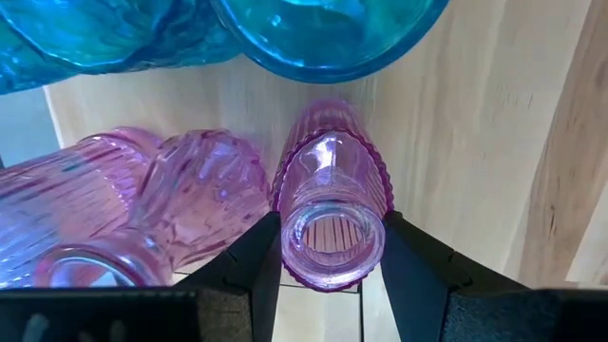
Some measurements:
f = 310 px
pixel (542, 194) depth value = 20.9 cm
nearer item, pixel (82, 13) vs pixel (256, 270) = Pixel (256, 270)
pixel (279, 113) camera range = 17.3 cm
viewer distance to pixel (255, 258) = 7.0 cm
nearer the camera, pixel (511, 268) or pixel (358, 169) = Pixel (358, 169)
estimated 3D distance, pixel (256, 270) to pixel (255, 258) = 0.6 cm
